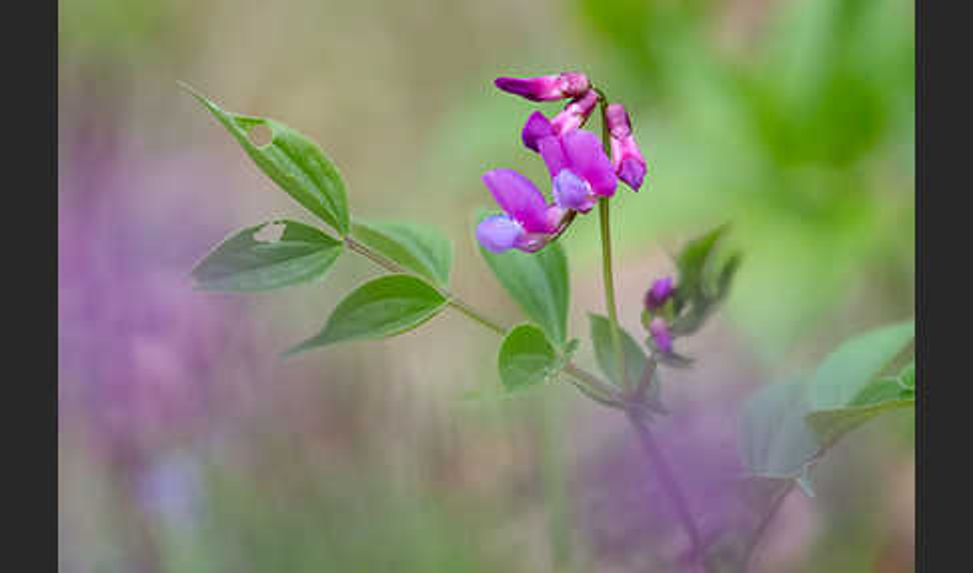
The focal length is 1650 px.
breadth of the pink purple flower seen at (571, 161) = 1.1 centimetres
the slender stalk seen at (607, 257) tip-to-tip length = 5.3 centimetres
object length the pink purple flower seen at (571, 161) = 1.9 centimetres
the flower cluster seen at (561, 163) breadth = 3.3 centimetres
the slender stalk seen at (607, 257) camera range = 29.5 centimetres
